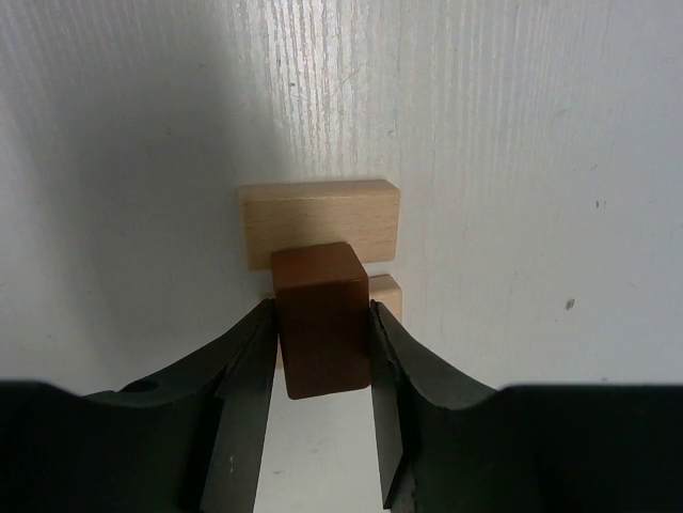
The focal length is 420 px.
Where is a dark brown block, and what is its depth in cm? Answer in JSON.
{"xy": [318, 280], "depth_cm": 13.1}
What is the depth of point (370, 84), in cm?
15.0
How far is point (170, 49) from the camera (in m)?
0.131
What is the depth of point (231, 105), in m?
0.142
